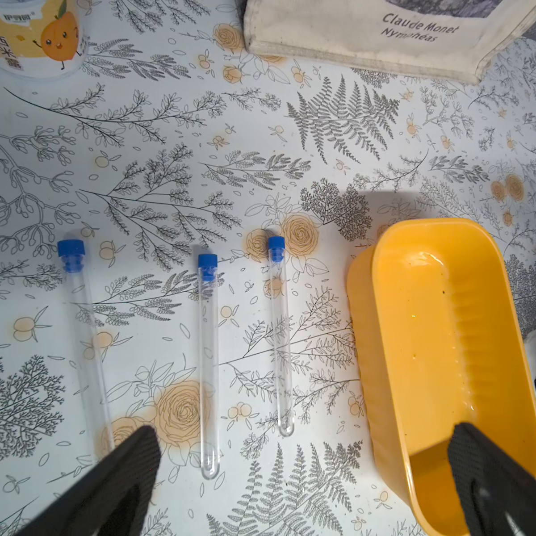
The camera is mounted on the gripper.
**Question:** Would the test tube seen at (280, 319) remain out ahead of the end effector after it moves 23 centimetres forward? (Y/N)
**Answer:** N

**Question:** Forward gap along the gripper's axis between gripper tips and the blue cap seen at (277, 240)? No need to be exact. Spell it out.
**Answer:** nineteen centimetres

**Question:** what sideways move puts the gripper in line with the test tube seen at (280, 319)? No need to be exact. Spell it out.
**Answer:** two centimetres to the left

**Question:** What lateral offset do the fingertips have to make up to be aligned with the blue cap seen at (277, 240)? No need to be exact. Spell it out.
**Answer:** two centimetres to the left

